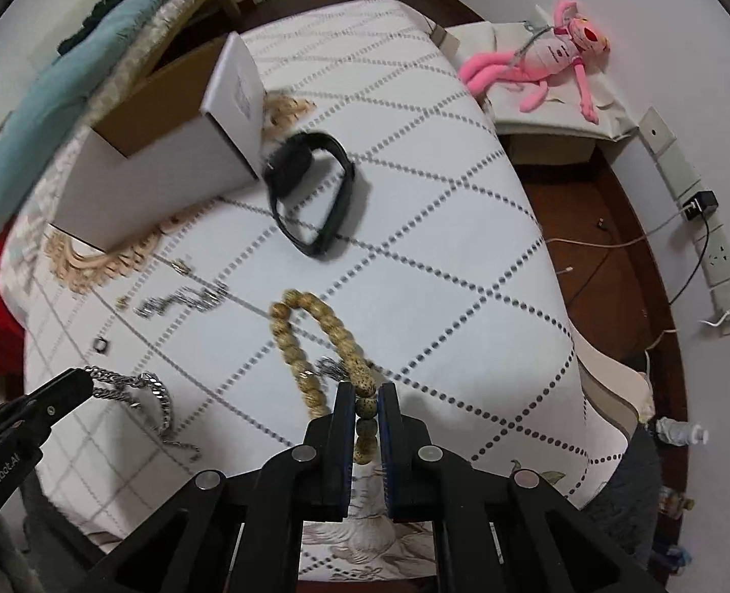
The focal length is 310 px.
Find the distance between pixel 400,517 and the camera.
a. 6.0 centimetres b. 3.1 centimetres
a
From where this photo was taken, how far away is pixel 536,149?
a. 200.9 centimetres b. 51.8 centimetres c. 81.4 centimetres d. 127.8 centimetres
b
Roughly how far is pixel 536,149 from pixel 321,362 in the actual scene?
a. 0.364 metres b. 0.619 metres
b
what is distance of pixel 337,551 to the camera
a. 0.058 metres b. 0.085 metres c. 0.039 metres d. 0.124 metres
d
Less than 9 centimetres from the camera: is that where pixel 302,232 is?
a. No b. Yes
a
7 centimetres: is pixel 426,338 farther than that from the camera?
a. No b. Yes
b
